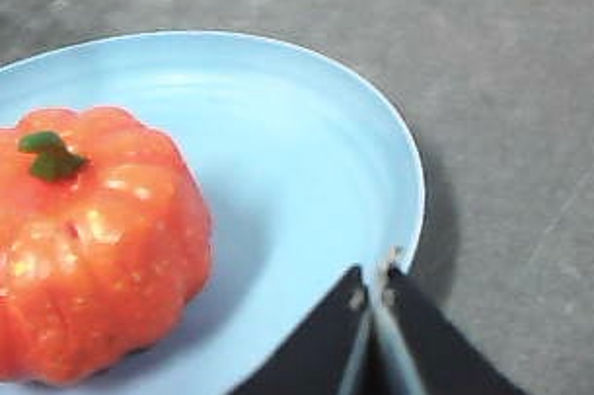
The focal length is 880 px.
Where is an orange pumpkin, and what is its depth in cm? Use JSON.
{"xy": [61, 257], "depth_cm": 21.8}
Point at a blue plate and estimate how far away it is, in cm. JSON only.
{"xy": [300, 154], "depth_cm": 31.6}
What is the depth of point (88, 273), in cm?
22.0
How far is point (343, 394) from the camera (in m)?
0.093
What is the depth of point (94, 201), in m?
0.229
